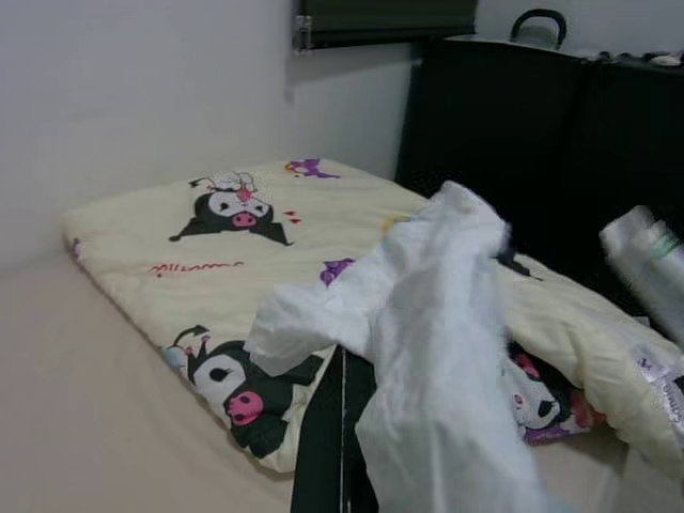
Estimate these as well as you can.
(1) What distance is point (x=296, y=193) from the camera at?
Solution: approximately 978 mm
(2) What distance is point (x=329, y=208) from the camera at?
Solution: approximately 956 mm
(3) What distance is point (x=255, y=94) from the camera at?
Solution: approximately 1000 mm
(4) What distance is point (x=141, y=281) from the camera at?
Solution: approximately 715 mm
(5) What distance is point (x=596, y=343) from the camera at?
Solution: approximately 531 mm
